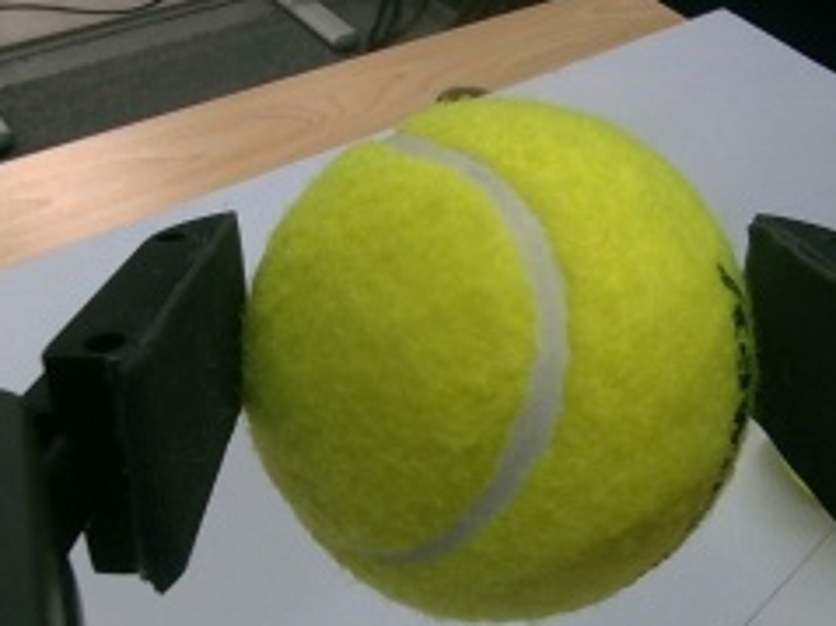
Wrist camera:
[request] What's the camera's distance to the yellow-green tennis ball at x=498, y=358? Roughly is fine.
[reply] 8 cm
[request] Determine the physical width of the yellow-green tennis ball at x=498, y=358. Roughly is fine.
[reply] 6 cm
